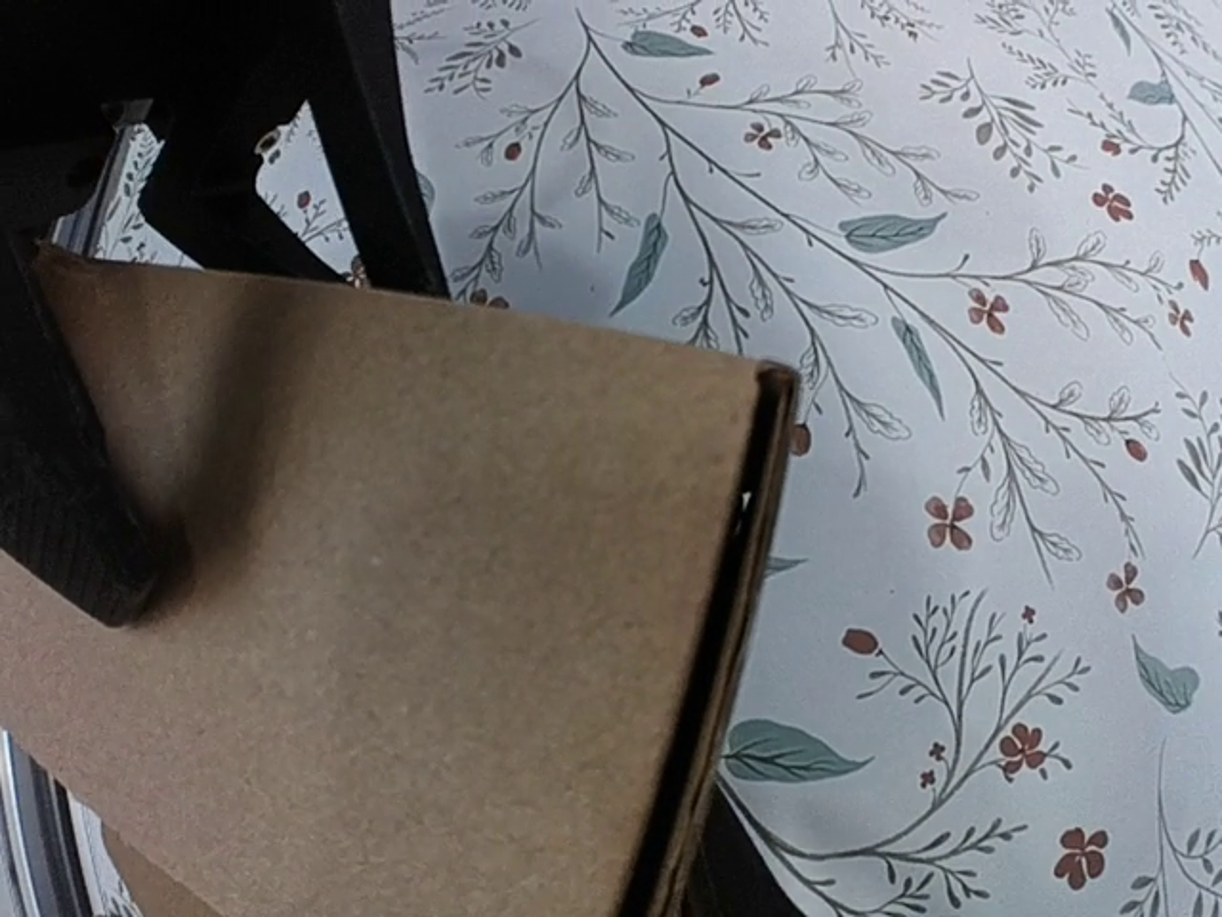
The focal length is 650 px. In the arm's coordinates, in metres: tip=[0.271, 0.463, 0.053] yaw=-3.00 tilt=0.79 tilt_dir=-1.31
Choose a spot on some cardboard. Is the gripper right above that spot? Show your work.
Cardboard: pixel (426, 679)
Going straight down, the gripper lands at: (622, 790)
Offset right in the image ≈ -0.012 m
Offset up in the image ≈ 0.017 m
Image right, in the arm's axes = (cos(yaw), sin(yaw)) = (cos(-3.00), sin(-3.00)) = (-0.990, -0.141)
Image up, in the arm's axes = (-sin(yaw), cos(yaw)) = (0.141, -0.990)
Move = offset right * image right + offset up * image up = -0.012 * (-0.990, -0.141) + 0.017 * (0.141, -0.990) = (0.014, -0.015) m
Goal = tip + move = (0.271, 0.463) + (0.014, -0.015) = (0.285, 0.448) m
Length of the move = sqrt(0.014^2 + (-0.015)^2) = 0.021 m
Lined up (within 0.02 m)? 0.021 >= 0.02, so no
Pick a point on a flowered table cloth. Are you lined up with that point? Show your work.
Flowered table cloth: pixel (940, 205)
Going straight down, the gripper lands at: (622, 790)
Offset right in the image ≈ 0.094 m
Offset up in the image ≈ 0.144 m
Image right, in the arm's axes = (cos(yaw), sin(yaw)) = (cos(-3.00), sin(-3.00)) = (-0.990, -0.141)
Image up, in the arm's axes = (-sin(yaw), cos(yaw)) = (0.141, -0.990)
Move = offset right * image right + offset up * image up = 0.094 * (-0.990, -0.141) + 0.144 * (0.141, -0.990) = (-0.073, -0.156) m
Goal = tip + move = (0.271, 0.463) + (-0.073, -0.156) = (0.198, 0.307) m
Length of the move = sqrt((-0.073)^2 + (-0.156)^2) = 0.172 m
Lined up (within 0.02 m)? 0.172 >= 0.02, so no
